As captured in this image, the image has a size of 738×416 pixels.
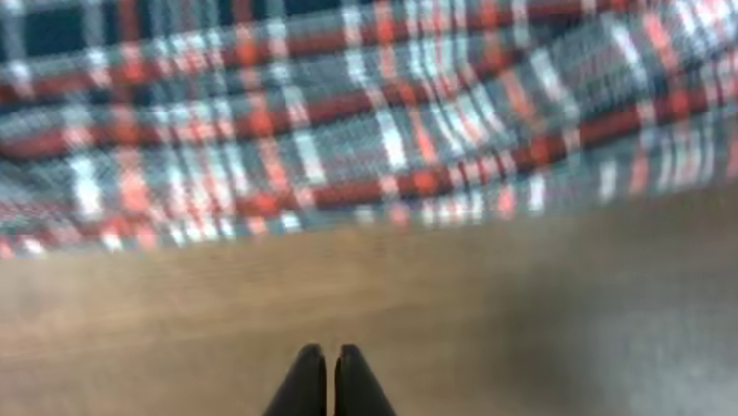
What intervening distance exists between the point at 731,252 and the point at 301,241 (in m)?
0.185

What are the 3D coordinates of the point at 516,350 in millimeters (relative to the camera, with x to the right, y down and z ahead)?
(61, 60, 215)

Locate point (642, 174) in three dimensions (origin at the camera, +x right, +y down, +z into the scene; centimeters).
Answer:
(11.2, -1.4, 21.1)

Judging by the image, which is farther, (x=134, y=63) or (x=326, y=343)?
(x=326, y=343)

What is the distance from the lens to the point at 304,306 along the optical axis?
19.7 cm

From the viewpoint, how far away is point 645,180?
21.2cm

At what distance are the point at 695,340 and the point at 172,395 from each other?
225 millimetres

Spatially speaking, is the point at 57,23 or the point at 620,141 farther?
the point at 620,141

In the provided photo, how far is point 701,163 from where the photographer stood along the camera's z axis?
0.705 feet

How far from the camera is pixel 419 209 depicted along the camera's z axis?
19.8 cm

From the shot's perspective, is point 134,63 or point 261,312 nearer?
point 134,63

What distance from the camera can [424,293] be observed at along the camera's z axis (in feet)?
0.670

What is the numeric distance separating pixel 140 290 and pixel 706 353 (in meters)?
0.243

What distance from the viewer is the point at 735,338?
23.2 centimetres

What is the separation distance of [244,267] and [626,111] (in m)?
0.164

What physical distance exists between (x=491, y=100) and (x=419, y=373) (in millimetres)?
114

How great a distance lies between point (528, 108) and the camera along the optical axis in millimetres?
198

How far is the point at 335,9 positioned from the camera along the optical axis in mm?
179

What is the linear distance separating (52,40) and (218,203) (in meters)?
0.081

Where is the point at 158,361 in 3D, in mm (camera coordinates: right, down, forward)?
(-82, 60, 191)

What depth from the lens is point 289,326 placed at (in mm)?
197
